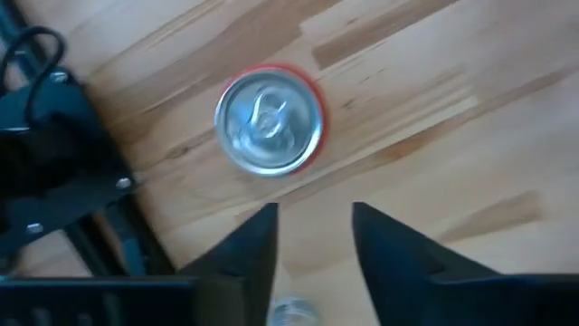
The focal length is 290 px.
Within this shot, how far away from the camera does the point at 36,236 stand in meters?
0.28

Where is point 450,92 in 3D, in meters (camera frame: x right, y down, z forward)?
(0.141, -0.064, 0.258)

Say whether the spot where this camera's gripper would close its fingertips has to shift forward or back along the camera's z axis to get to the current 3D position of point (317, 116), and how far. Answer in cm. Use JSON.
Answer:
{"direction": "forward", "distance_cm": 3.9}

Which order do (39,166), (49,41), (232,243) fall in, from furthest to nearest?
(49,41) → (39,166) → (232,243)

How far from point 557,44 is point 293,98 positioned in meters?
0.25

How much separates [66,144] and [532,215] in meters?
0.42

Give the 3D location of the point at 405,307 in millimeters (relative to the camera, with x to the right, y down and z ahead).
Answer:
(27, 34, 69)

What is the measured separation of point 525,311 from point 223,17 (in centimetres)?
28.1

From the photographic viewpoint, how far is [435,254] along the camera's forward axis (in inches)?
2.60

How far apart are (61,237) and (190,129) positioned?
18.3 cm

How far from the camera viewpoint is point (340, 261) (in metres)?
0.30

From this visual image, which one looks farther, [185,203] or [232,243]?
[185,203]

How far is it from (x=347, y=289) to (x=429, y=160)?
0.15 m

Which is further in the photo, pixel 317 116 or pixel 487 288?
pixel 317 116

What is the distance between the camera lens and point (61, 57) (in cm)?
27.3

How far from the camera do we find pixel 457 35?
24.8 cm

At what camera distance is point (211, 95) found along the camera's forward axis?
27.3cm

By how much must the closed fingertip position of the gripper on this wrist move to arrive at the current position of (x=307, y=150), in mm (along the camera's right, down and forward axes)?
(-2, -27, 43)

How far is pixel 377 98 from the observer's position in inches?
10.36

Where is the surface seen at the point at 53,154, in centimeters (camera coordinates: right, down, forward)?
(-18.6, -0.9, 22.6)

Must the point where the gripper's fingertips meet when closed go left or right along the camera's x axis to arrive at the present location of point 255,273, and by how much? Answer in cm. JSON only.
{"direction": "left", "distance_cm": 1.8}

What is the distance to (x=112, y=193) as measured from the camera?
0.888ft

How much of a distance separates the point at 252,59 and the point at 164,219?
184 millimetres

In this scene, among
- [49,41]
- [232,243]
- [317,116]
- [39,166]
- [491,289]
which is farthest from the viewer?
[49,41]

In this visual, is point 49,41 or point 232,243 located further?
point 49,41

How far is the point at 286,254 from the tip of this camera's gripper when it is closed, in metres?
0.21

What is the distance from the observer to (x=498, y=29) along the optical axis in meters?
0.24
